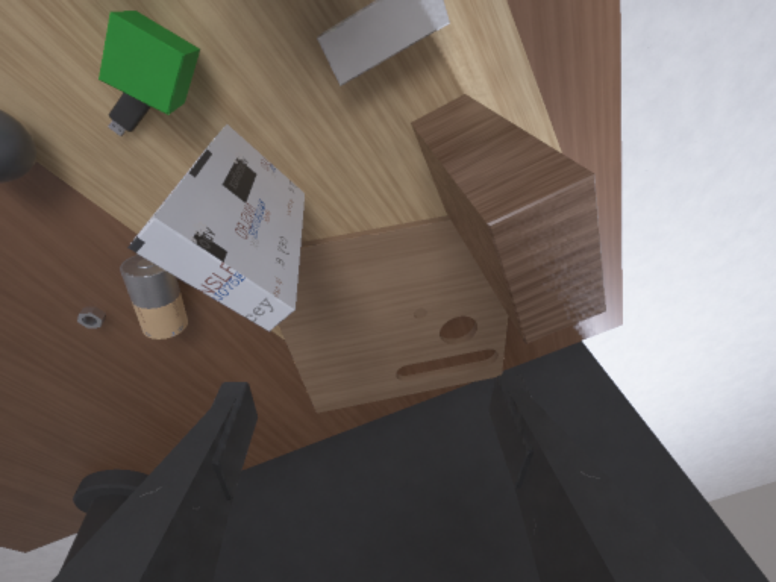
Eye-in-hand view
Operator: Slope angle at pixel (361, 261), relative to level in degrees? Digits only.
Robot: 0
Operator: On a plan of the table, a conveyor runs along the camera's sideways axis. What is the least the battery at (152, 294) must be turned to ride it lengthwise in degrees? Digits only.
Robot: 83
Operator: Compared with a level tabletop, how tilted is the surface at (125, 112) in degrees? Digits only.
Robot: 1
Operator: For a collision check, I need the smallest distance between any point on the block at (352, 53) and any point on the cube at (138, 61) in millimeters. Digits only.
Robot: 67
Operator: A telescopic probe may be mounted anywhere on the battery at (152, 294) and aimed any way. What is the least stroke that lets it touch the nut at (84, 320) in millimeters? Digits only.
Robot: 35
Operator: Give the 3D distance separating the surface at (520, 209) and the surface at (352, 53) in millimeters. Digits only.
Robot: 140
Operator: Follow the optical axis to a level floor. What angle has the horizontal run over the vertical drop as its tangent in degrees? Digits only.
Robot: 39
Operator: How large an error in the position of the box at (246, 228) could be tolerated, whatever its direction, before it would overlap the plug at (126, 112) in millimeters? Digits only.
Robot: 35
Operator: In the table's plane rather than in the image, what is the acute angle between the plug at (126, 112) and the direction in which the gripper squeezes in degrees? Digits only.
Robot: 42
